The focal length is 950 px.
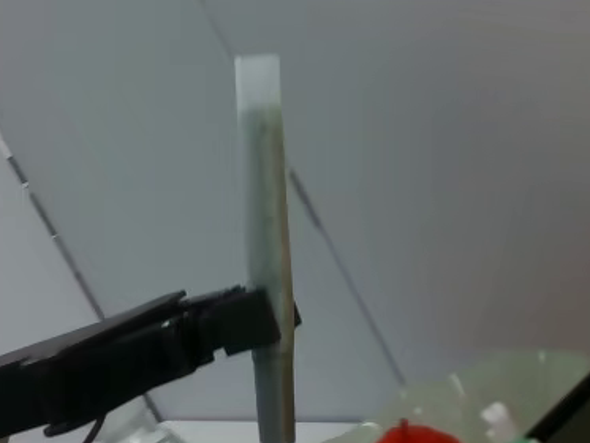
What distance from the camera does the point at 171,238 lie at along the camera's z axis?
0.843 metres

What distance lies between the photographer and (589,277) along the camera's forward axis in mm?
548

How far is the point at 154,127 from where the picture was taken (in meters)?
0.772

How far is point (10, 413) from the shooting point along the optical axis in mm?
339

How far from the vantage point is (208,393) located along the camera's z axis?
942mm

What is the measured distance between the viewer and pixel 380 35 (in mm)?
558

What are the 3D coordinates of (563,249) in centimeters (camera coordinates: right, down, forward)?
(15.1, 1.5, 54.9)

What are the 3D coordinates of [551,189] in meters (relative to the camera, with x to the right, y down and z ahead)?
(0.141, -0.018, 0.534)

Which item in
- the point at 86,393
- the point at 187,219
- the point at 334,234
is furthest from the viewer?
the point at 187,219

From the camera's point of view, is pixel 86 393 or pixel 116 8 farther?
pixel 116 8

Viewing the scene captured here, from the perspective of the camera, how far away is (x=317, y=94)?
2.036 ft

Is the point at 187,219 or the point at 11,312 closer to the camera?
the point at 187,219

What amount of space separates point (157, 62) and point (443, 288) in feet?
0.909

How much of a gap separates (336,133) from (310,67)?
1.88 inches

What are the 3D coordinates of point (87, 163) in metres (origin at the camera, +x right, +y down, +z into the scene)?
(-0.192, -0.053, 0.880)

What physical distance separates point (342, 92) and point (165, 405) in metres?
0.529

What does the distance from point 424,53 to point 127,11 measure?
10.79 inches

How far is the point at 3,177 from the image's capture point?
0.982 m

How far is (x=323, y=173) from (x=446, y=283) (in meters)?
0.111

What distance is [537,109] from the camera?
0.513 meters

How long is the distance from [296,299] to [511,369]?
0.204 meters

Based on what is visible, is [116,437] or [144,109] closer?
[116,437]

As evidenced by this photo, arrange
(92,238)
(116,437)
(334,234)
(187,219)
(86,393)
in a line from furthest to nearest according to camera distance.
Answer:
(92,238)
(187,219)
(334,234)
(116,437)
(86,393)
